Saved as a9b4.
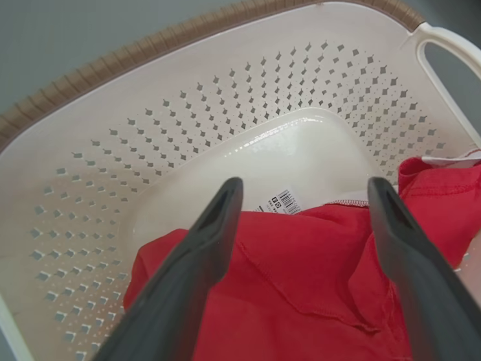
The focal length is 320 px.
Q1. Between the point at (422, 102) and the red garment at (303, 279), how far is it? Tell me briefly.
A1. Somewhere around 6.4 inches.

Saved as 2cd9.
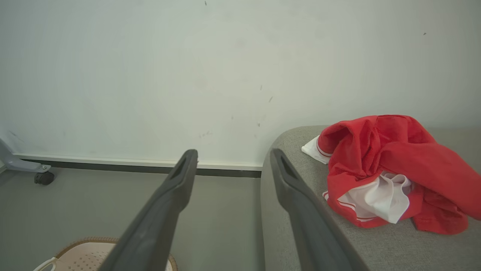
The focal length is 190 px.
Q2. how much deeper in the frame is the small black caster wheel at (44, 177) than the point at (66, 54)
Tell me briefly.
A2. Approximately 6.9 inches.

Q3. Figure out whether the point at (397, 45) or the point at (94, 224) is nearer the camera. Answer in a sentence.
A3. Pretty sure it's the point at (397, 45).

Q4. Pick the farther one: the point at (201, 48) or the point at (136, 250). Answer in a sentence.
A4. It would be the point at (201, 48).

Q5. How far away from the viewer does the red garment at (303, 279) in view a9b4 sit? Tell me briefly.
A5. Depth: 9.2 inches.

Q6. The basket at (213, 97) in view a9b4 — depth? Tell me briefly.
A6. Depth: 9.6 inches.

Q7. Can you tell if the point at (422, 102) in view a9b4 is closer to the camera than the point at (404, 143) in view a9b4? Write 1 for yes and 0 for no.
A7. 1

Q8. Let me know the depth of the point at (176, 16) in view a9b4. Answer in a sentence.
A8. The camera is 13.7 inches from the point at (176, 16) in view a9b4.

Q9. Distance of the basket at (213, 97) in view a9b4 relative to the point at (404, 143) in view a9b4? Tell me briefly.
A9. Straight line: 6.4 inches.

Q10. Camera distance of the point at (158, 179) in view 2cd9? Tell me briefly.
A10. About 30.1 inches.

